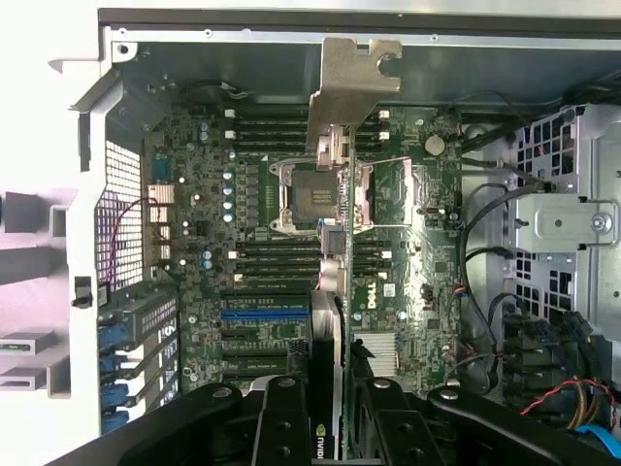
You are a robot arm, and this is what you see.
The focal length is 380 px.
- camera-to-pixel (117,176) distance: 29.0 cm
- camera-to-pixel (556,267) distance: 33.7 cm
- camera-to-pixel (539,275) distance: 36.1 cm
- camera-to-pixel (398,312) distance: 38.5 cm
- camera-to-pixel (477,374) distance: 38.9 cm
